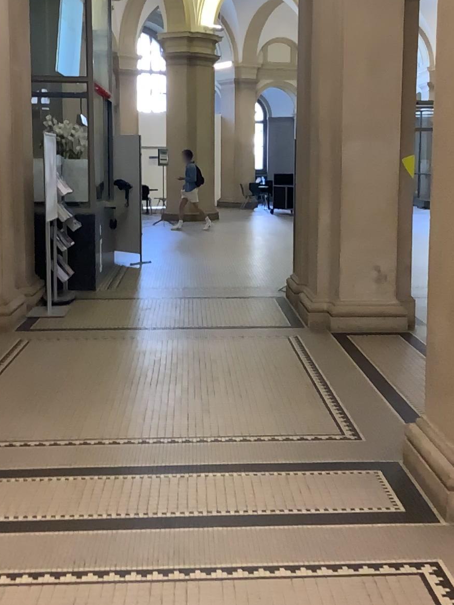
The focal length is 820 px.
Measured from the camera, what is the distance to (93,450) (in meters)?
4.43

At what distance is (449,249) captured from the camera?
3775 mm

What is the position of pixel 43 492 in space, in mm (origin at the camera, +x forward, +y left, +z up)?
(3917, 850, -876)

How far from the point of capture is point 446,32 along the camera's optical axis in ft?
11.9

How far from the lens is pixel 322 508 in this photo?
12.3 feet

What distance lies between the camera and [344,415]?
4.93 metres

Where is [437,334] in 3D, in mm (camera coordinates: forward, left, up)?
(4026, -1029, -153)

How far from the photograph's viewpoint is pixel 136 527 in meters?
3.56

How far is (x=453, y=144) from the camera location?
3.58 meters

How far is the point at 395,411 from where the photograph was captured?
193 inches

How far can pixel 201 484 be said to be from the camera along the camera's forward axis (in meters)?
3.99
